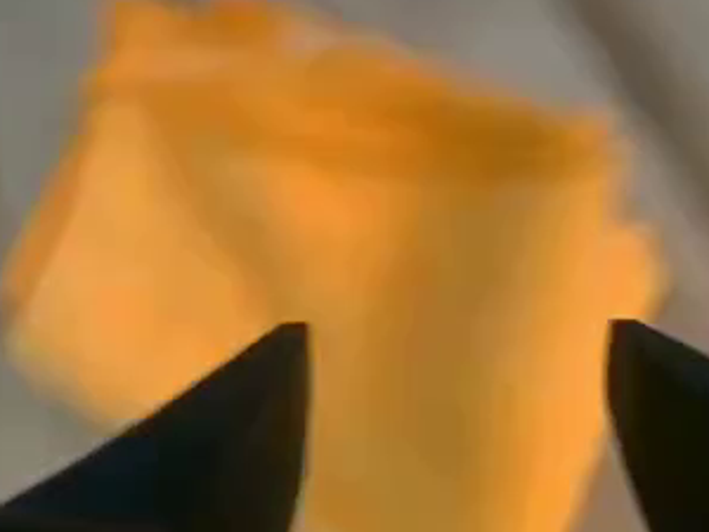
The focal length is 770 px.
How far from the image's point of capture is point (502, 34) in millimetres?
189

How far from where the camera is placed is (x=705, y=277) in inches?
6.27

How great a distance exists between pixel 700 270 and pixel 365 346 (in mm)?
79

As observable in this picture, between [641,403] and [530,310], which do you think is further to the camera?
[530,310]

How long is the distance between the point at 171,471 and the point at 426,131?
0.140m

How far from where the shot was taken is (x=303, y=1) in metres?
0.219

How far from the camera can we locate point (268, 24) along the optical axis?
219 millimetres

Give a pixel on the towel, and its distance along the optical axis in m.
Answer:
(332, 289), 0.196 m

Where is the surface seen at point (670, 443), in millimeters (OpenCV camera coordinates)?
(36, 20, 86)

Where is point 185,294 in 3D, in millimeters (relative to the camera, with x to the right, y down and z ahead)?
(-46, 8, 214)

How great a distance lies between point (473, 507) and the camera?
0.170m

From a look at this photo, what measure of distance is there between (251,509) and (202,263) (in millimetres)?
142

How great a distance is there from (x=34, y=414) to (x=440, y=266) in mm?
132

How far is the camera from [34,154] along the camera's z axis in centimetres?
25.3

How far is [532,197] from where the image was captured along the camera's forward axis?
0.176 metres

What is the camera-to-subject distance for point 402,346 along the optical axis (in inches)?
7.27

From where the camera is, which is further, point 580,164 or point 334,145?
point 334,145

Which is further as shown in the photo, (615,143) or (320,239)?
(320,239)
